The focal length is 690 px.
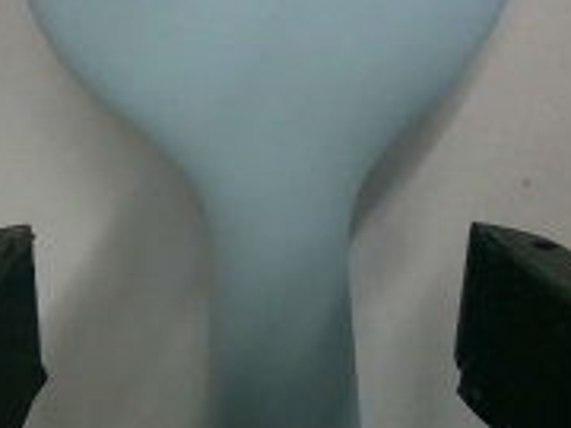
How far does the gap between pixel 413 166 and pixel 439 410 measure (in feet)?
0.15

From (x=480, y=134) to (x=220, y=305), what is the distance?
0.207 feet

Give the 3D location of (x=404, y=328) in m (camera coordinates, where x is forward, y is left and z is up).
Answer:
(0.133, -0.022, -0.022)

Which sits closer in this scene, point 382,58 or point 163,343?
point 382,58

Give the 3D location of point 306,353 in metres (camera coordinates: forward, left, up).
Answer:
(0.094, -0.002, -0.019)

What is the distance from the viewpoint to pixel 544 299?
0.08 metres

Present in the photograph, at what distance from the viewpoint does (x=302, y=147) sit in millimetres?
99

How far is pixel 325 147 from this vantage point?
3.91 inches

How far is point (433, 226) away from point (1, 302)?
0.275 ft

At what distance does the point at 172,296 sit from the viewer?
0.13 m

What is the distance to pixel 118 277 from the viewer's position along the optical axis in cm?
12.7

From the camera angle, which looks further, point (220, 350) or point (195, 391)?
point (195, 391)

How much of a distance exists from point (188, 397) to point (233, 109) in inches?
2.36

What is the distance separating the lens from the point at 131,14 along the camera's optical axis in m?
0.09

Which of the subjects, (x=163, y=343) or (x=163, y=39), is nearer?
(x=163, y=39)

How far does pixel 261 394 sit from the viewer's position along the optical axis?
0.310 feet

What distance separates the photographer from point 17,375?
7.9cm

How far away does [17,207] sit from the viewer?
12.5 centimetres

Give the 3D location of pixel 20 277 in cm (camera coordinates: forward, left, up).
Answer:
(8.2, 3.3, -0.8)

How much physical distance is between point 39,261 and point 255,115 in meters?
0.06

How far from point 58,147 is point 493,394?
85 mm
